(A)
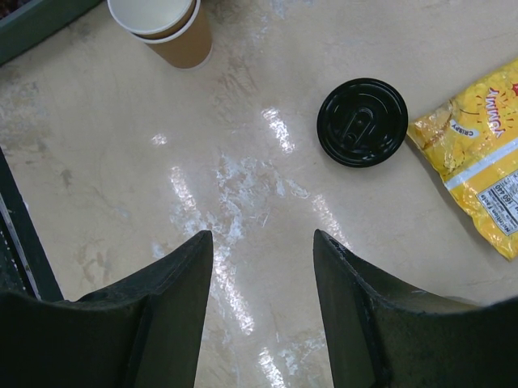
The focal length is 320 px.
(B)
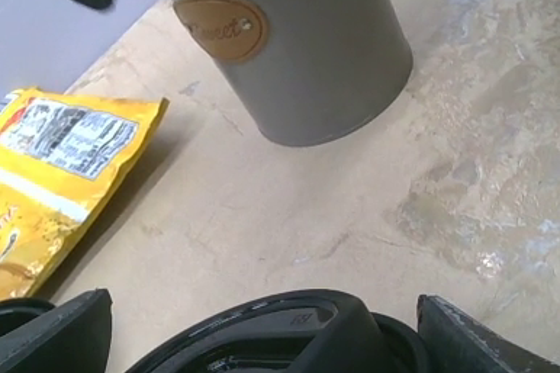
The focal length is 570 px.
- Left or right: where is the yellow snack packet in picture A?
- Right.
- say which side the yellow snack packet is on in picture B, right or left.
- Left.
